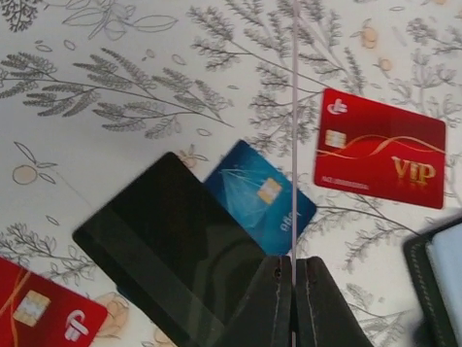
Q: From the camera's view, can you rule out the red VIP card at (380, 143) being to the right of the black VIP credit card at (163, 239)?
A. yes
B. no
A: B
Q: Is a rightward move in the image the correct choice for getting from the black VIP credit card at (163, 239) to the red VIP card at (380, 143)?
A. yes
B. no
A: A
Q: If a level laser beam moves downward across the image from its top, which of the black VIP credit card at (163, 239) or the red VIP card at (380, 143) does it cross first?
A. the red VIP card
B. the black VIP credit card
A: A
